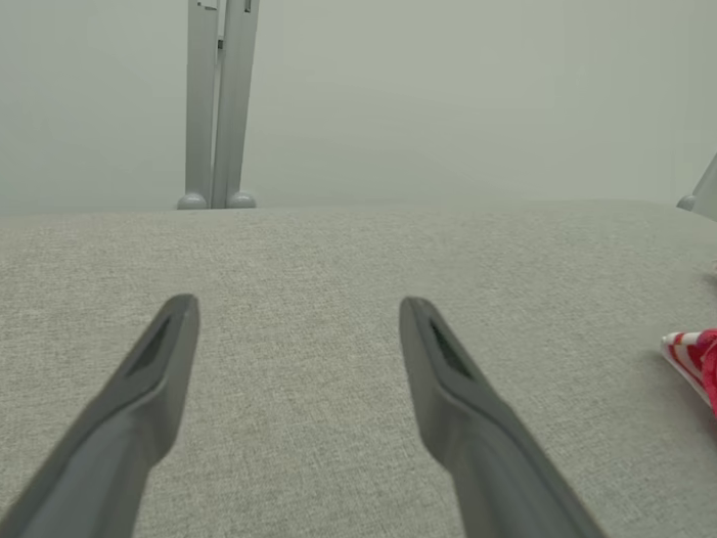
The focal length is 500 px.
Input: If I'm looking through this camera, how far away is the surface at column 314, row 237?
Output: The camera is 35 cm from the surface at column 314, row 237.
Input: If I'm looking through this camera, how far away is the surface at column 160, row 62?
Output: The camera is 55 cm from the surface at column 160, row 62.
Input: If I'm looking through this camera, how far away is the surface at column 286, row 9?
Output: The camera is 58 cm from the surface at column 286, row 9.
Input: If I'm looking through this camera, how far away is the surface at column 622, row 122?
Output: The camera is 92 cm from the surface at column 622, row 122.
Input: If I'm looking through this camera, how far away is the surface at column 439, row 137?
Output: The camera is 77 cm from the surface at column 439, row 137.
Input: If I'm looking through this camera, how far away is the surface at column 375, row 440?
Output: The camera is 21 cm from the surface at column 375, row 440.
